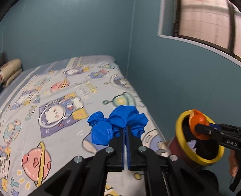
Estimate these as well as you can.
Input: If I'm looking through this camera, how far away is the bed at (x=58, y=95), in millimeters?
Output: About 545 millimeters.
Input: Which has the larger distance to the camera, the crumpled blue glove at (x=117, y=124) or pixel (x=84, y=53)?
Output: Pixel (x=84, y=53).
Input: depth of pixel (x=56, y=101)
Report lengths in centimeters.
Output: About 50.2 centimeters.
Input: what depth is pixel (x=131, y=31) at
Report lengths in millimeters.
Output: About 1405 millimeters.
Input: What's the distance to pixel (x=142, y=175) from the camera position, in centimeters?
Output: About 22.5 centimeters.
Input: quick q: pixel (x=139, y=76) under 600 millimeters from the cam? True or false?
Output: False.
